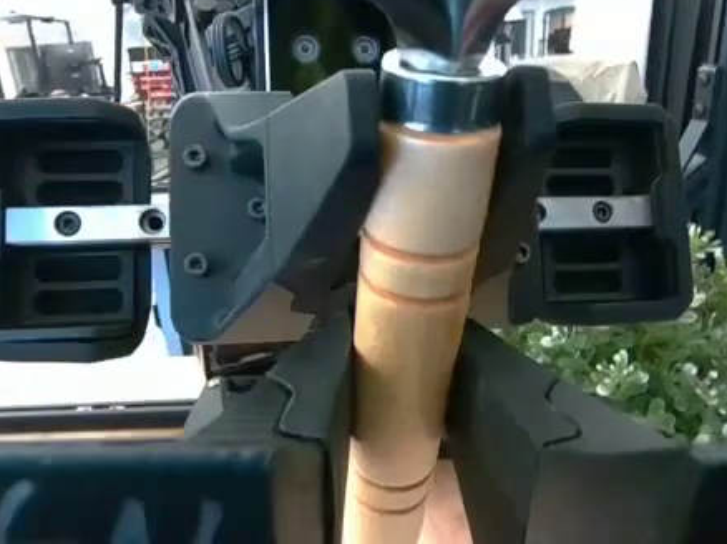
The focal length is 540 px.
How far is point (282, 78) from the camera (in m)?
0.155
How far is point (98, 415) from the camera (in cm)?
52.2
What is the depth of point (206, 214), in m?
0.133
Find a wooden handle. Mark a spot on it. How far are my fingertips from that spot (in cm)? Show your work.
Where the fingertips would meet: at (397, 344), depth ≈ 11.0 cm
Wooden handle: at (422, 228), depth ≈ 7.5 cm
Forward = object depth − fingertip depth = 7.5 − 11.0 = -3.5 cm
Right of the fingertips ≈ 0.0 cm
Down from the fingertips ≈ -2.2 cm
Straight-line distance = √(forward² + right² + down²) = √((-3.5)² + 0.0² + (-2.2)²) = 4.1 cm
